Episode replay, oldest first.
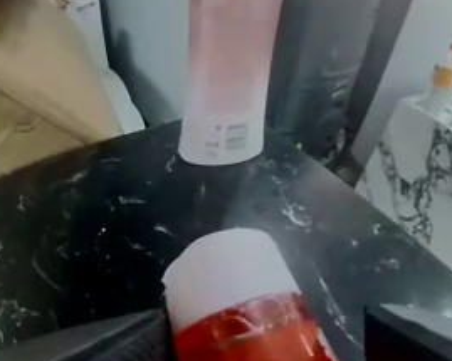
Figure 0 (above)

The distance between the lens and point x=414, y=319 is 5.5 centimetres.
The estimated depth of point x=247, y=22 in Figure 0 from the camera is 15.5 centimetres.
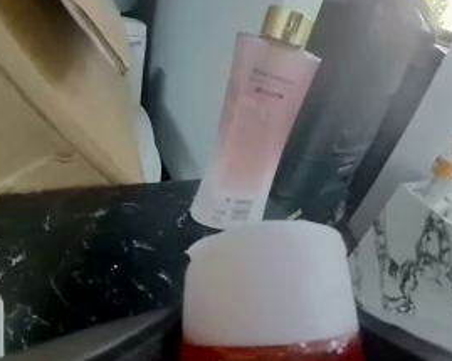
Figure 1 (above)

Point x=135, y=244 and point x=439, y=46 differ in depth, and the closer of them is point x=135, y=244.
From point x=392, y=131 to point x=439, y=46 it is 46.9 centimetres.
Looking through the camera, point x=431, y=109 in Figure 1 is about 86.4 centimetres away.
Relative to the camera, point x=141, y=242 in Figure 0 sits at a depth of 17.0 centimetres.
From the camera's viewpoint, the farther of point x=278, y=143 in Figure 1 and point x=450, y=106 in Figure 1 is point x=450, y=106 in Figure 1.
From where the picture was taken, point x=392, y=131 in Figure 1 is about 106.9 centimetres away.
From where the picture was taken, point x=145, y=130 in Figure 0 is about 26.5 centimetres away.
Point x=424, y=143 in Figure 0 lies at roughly 58.5 centimetres from the camera.
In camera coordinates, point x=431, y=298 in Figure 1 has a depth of 56.1 centimetres.
